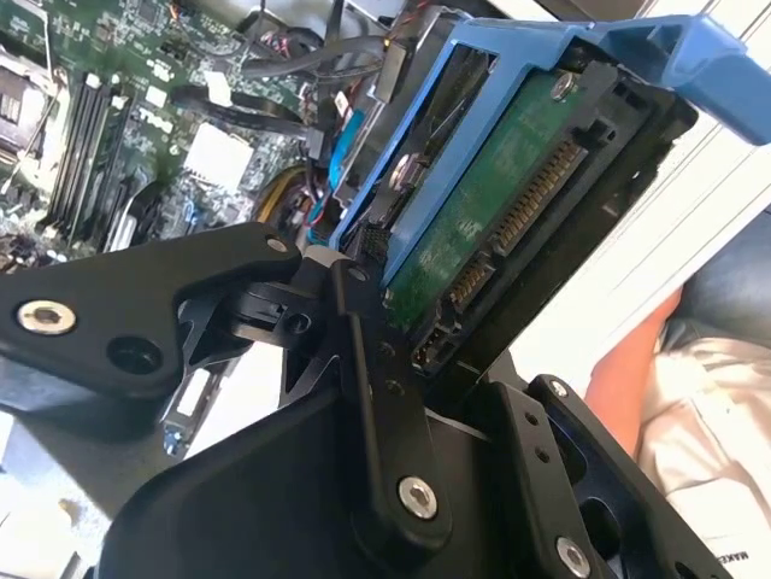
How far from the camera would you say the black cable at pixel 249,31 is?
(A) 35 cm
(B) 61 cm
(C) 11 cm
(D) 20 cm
A
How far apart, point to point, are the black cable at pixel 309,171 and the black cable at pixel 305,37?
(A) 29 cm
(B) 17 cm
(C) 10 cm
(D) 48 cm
C
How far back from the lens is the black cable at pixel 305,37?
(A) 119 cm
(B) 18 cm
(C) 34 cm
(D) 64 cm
C
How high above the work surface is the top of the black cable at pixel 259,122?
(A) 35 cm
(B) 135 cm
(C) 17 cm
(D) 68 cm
C
